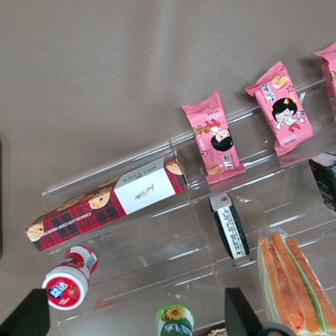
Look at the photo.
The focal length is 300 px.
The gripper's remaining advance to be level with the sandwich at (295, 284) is 150 mm.
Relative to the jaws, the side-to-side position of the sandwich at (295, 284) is 152 mm right.
